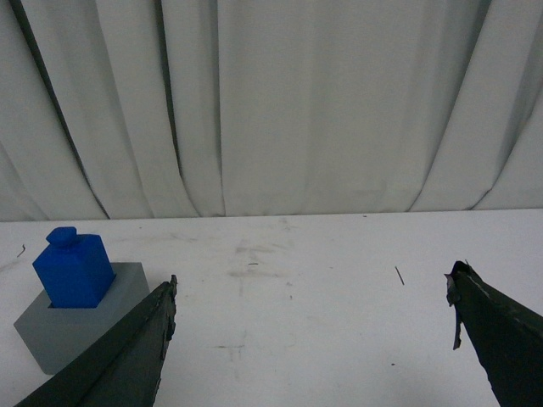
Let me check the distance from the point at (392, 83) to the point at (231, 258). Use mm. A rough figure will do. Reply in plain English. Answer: Roughly 341 mm in a straight line.
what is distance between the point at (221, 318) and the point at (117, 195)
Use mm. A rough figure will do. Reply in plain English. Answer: My estimate is 298 mm.
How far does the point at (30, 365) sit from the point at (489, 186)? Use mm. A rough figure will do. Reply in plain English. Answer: Looks like 704 mm.
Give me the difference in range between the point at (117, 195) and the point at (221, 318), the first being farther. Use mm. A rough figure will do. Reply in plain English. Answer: The point at (117, 195) is 155 mm farther back.
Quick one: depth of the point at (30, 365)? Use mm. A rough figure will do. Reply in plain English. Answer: Approximately 364 mm.
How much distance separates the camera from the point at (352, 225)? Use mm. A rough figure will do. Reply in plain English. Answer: The camera is 583 mm from the point at (352, 225).
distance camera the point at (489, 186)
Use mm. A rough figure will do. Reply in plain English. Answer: About 577 mm from the camera.
